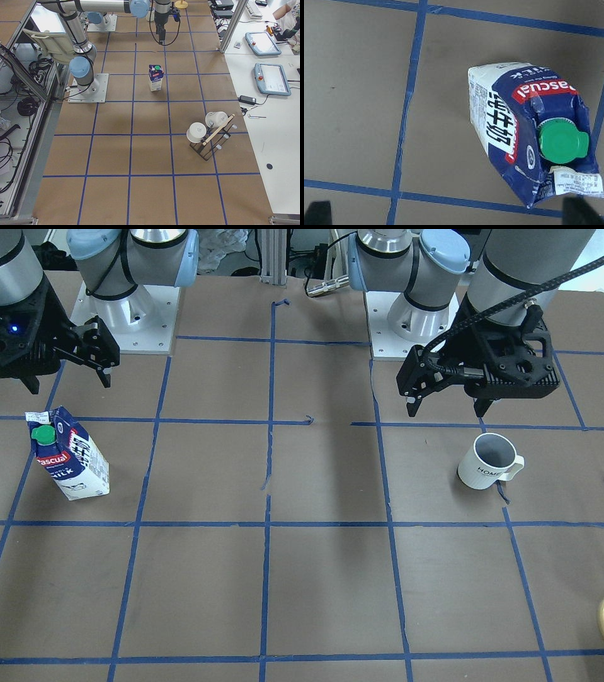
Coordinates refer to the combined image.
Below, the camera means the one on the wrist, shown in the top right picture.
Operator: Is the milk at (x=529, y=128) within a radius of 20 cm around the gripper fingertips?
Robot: yes
